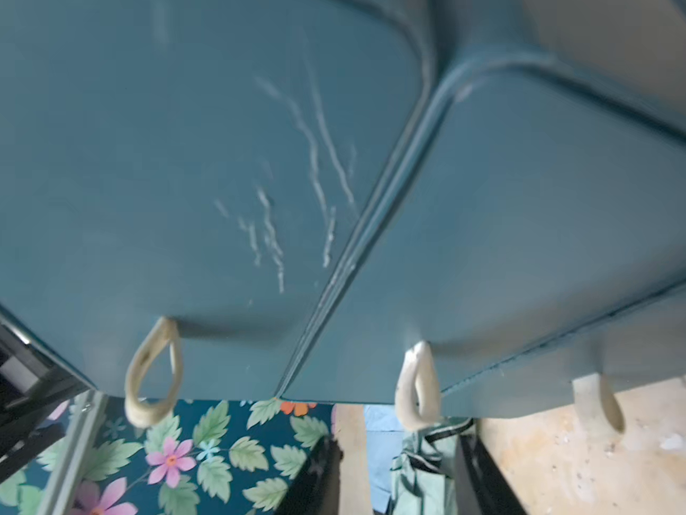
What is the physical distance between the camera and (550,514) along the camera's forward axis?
0.586 ft

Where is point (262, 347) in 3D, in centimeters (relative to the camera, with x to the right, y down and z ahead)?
(-2.5, 2.7, 11.8)

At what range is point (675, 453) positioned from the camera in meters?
0.13

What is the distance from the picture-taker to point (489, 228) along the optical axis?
0.06 m

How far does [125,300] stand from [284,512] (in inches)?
2.19

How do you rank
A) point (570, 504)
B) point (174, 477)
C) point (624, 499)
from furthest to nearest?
point (174, 477)
point (570, 504)
point (624, 499)

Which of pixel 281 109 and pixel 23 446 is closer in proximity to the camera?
pixel 281 109

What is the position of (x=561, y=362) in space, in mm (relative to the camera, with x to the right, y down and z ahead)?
(75, 33, 114)

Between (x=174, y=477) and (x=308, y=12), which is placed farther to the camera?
(x=174, y=477)

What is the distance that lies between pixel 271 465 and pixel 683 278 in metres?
0.73

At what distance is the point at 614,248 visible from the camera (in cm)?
5.8

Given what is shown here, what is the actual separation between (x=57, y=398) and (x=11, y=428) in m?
0.02

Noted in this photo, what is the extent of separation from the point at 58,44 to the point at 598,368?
0.508ft

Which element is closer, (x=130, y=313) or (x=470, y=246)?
(x=470, y=246)

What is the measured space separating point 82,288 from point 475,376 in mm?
123

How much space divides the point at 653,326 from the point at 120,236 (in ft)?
0.41

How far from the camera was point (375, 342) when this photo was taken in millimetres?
111

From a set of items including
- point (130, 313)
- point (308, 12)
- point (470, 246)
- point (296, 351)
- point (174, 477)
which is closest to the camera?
point (308, 12)

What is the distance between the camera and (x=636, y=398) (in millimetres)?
144

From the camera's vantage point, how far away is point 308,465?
0.08 metres

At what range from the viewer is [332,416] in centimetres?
70.6

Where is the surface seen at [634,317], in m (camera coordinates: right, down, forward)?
(0.075, 0.014, 0.083)

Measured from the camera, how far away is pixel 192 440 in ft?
2.15
